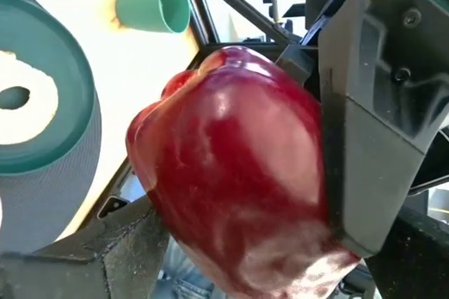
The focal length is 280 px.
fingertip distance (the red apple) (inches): 1.6
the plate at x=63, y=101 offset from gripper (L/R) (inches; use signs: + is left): 9.5
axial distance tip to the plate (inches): 10.8
